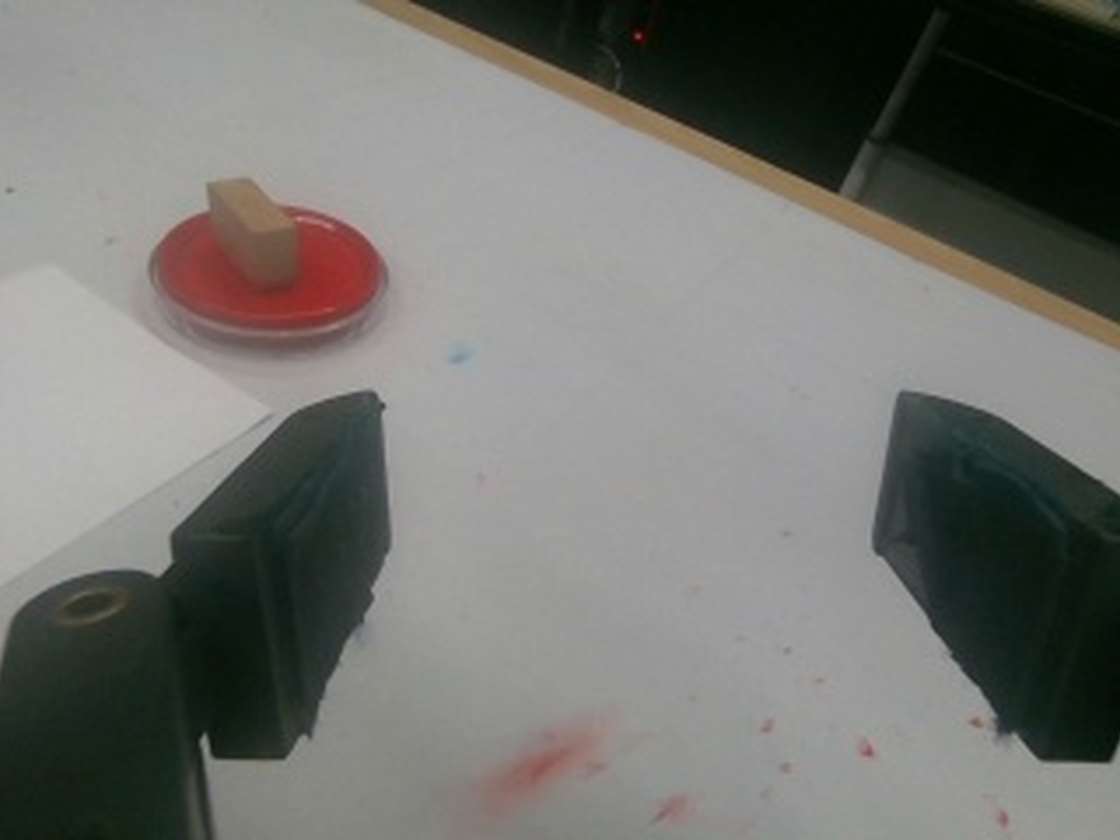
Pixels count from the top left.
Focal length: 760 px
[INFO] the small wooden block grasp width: 0.024 m
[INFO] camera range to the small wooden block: 0.249 m
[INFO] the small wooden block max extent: 0.041 m
